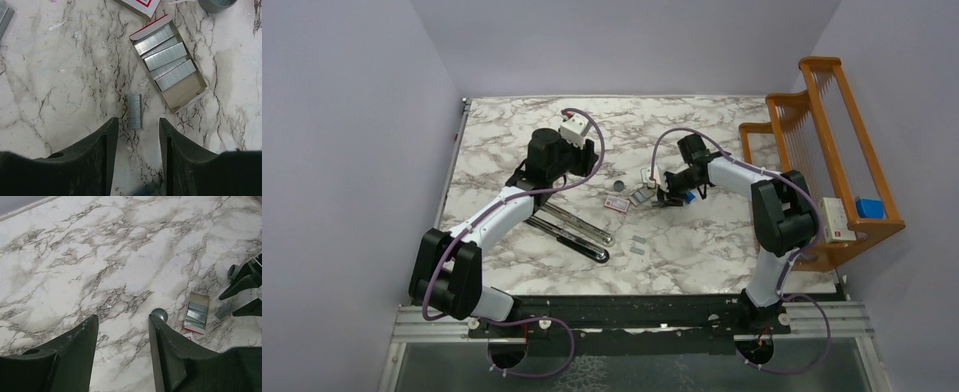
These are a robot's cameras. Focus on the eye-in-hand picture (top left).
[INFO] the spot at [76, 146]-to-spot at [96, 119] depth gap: 7.5cm
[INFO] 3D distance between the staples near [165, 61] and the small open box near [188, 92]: 3.6cm
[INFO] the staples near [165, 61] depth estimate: 15.0cm
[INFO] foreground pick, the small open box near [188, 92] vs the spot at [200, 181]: The spot at [200, 181]
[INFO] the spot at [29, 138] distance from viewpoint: 16.2cm
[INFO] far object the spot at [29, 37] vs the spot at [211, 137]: The spot at [211, 137]
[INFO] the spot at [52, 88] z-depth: 15.7cm
